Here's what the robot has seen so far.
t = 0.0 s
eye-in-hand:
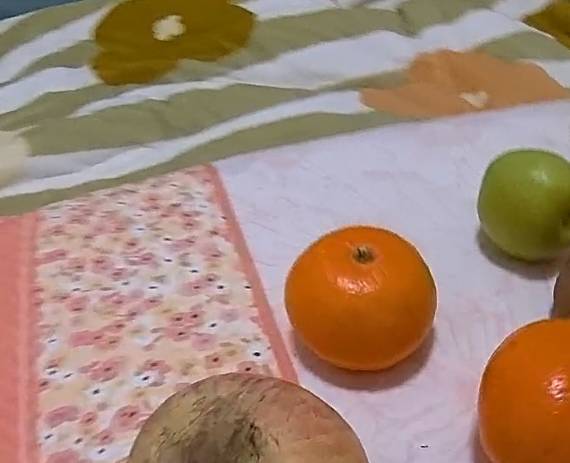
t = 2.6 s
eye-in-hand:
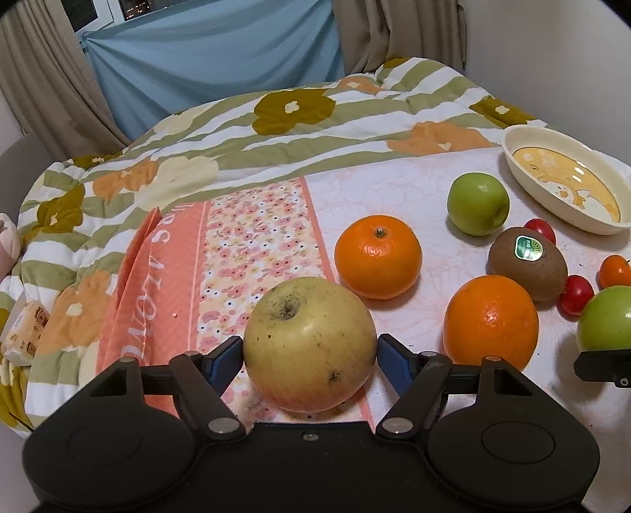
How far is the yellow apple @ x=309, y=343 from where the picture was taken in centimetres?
12.2 cm
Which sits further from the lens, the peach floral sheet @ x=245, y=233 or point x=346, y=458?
The peach floral sheet @ x=245, y=233
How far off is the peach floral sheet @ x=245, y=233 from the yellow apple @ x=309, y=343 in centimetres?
17.2 cm
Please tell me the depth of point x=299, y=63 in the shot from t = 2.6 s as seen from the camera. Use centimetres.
116.1 cm
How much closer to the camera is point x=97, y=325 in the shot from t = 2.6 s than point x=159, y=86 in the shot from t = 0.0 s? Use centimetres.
36.6 cm
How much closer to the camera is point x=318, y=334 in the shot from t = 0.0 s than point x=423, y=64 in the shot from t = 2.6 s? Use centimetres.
64.2 cm
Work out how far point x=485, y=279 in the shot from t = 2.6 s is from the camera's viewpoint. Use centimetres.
14.3 cm
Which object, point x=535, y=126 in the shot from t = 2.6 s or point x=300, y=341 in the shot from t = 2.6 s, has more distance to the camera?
Point x=535, y=126 in the shot from t = 2.6 s
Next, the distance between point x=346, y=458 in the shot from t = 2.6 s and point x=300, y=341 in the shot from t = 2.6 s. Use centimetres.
7.4 cm
